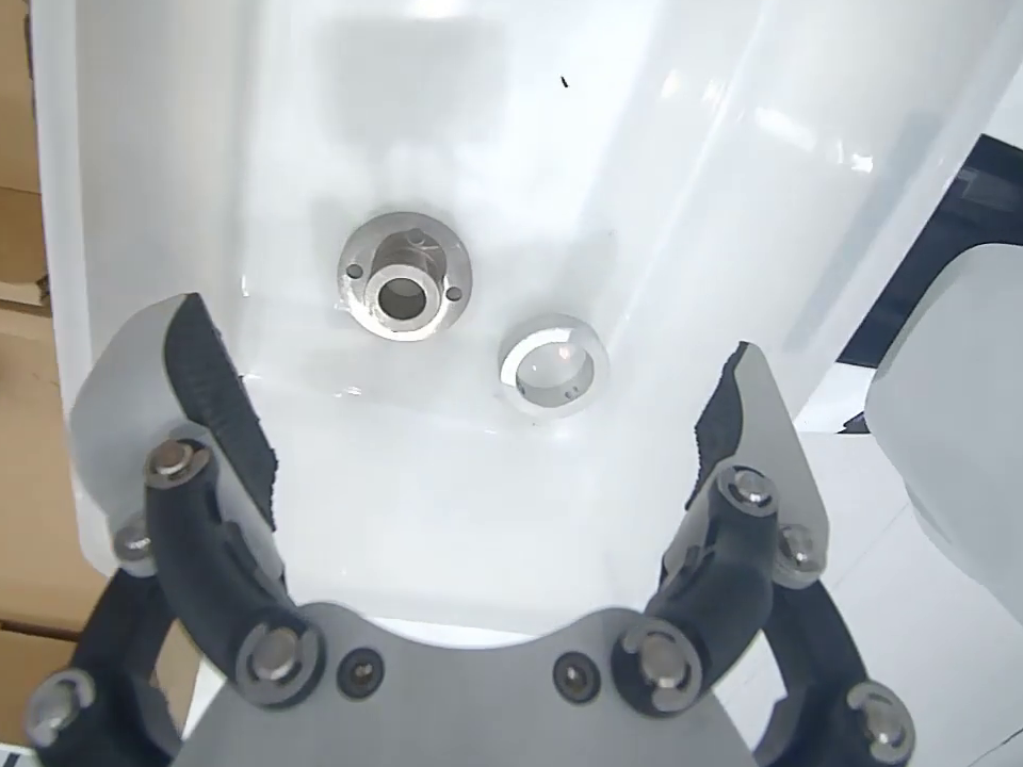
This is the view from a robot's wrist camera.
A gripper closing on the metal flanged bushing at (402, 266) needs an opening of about 5 cm.
